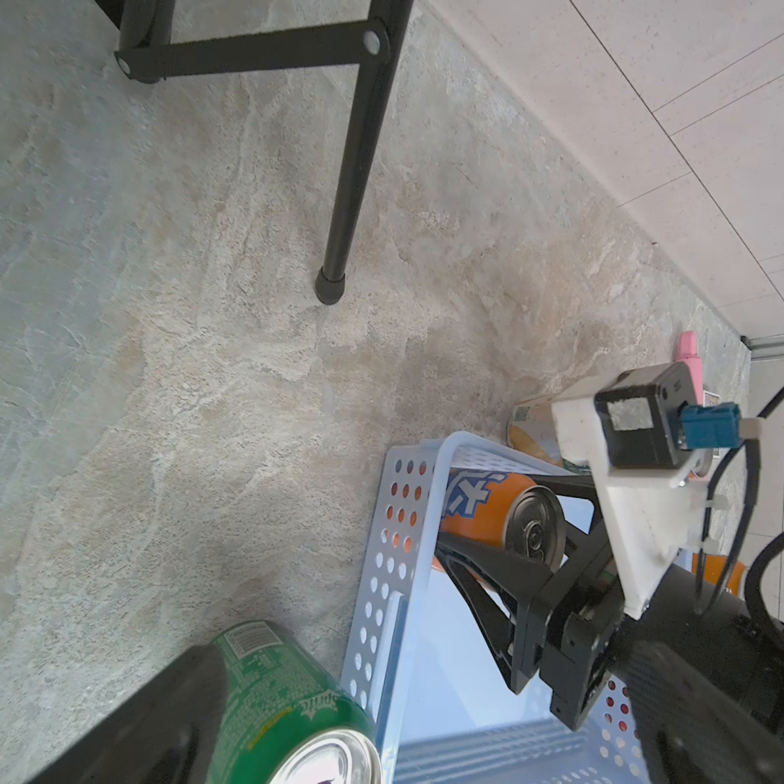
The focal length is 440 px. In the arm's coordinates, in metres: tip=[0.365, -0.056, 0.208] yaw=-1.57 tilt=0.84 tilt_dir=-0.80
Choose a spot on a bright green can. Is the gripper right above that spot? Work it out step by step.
Bright green can: pixel (297, 730)
Going straight down, the gripper lands at: (214, 530)
Gap right in the image: about 0.008 m
Gap up in the image: about -0.057 m
Image right, in the arm's axes = (cos(yaw), sin(yaw)) = (cos(-1.57), sin(-1.57)) = (0.001, -1.000)
Image up, in the arm's axes = (-sin(yaw), cos(yaw)) = (1.000, 0.001)
Move = gap right * image right + gap up * image up = 0.008 * (0.001, -1.000) + (-0.057) * (1.000, 0.001) = (-0.057, -0.008) m
New position = tip + move = (0.365, -0.056) + (-0.057, -0.008) = (0.308, -0.064) m
Distance to move = sqrt((-0.057)^2 + (-0.008)^2) = 0.058 m
Lined up (within 0.02 m)? 0.058 >= 0.02, so no
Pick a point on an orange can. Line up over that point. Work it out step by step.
Orange can: pixel (502, 510)
Going straight down, the gripper lands at: (214, 530)
Gap right in the image: about 0.114 m
Gap up in the image: about 0.012 m
Image right, in the arm's axes = (cos(yaw), sin(yaw)) = (cos(-1.57), sin(-1.57)) = (0.001, -1.000)
Image up, in the arm's axes = (-sin(yaw), cos(yaw)) = (1.000, 0.001)
Move = gap right * image right + gap up * image up = 0.114 * (0.001, -1.000) + 0.012 * (1.000, 0.001) = (0.012, -0.114) m
New position = tip + move = (0.365, -0.056) + (0.012, -0.114) = (0.377, -0.170) m
Distance to move = sqrt(0.012^2 + (-0.114)^2) = 0.115 m
Already lined up (within 0.02 m)? 0.115 >= 0.02, so no
